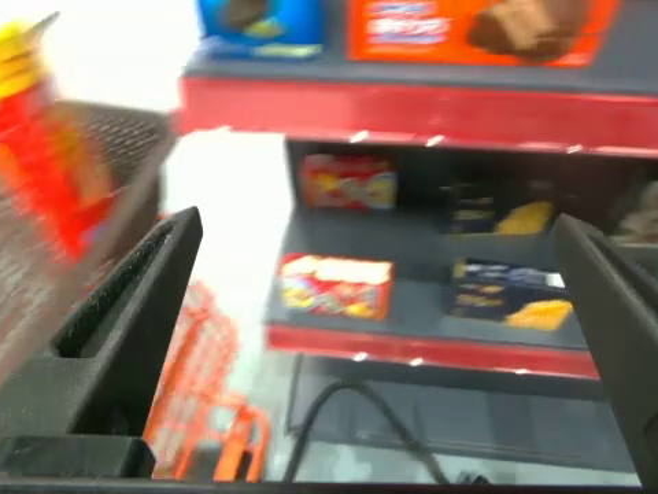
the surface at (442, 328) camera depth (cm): 68
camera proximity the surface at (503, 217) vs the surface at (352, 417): surface at (503, 217)
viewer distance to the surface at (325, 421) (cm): 105
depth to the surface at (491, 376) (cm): 103
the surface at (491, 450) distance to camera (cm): 98
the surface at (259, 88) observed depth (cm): 34
